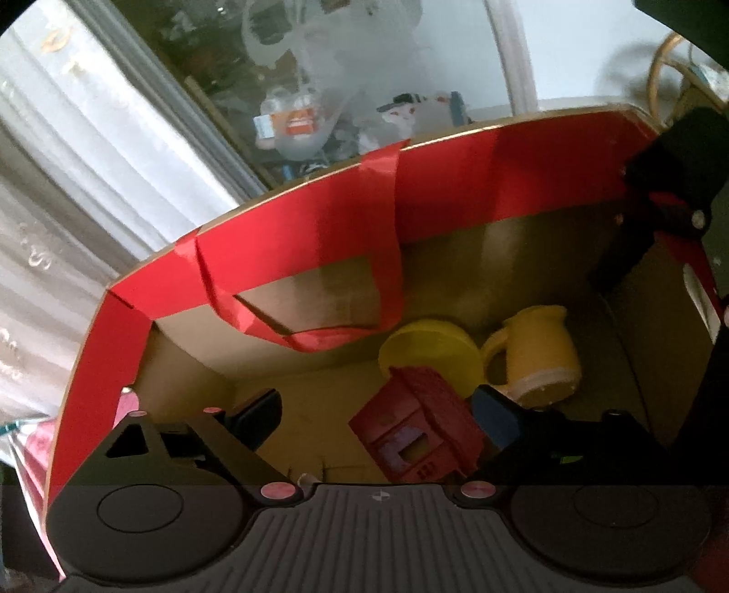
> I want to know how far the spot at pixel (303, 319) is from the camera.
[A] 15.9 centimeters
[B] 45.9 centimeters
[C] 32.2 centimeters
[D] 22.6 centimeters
C
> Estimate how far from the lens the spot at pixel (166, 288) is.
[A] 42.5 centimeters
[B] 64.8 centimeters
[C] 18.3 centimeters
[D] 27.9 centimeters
D
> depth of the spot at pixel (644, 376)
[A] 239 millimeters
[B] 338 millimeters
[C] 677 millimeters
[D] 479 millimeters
A
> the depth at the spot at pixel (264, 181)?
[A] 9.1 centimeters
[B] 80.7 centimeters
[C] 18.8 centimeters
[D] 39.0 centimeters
B
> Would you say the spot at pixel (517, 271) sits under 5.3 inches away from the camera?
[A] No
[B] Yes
A
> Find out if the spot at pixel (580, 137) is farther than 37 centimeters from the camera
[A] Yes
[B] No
B
